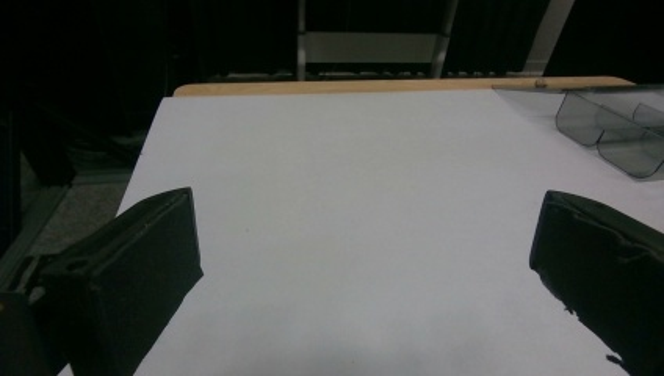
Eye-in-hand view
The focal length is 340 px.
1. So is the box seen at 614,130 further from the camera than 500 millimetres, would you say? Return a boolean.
False
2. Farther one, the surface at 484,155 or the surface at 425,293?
surface at 484,155
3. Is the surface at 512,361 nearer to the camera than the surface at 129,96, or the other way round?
surface at 512,361
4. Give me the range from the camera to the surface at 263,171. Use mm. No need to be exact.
291
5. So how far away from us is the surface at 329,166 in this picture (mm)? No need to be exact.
304
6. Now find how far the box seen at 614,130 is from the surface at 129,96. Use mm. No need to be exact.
1463
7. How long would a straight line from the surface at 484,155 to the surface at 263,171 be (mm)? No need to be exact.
217
